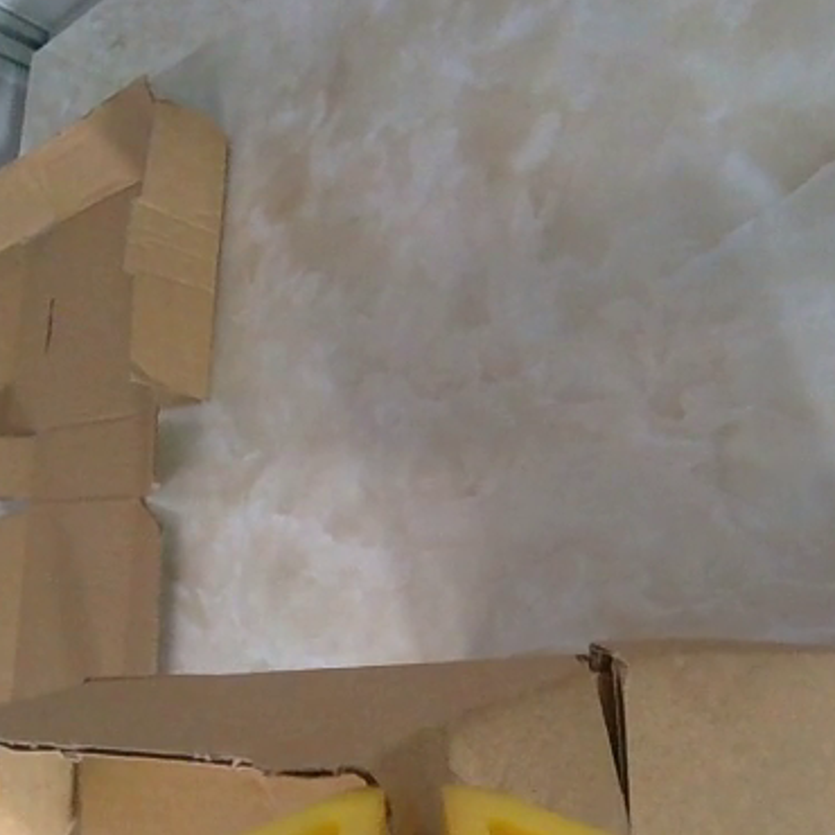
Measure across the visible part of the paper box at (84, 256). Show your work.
Real span ≈ 19.3 cm
Edges: (71, 426), (96, 111)
Span in the image = √((96 - 71)² + (426 - 111)²) = 316 px
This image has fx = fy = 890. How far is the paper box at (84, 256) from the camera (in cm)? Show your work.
Distance = focal length × real span / span in the image = 890 × 19.3 / 316 = 54.4 cm
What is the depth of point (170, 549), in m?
0.48
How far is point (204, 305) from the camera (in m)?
0.47
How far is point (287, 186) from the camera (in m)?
0.45
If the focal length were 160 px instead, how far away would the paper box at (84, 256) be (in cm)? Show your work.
Distance = focal length × real span / span in the image = 160 × 19.3 / 316 = 9.8 cm
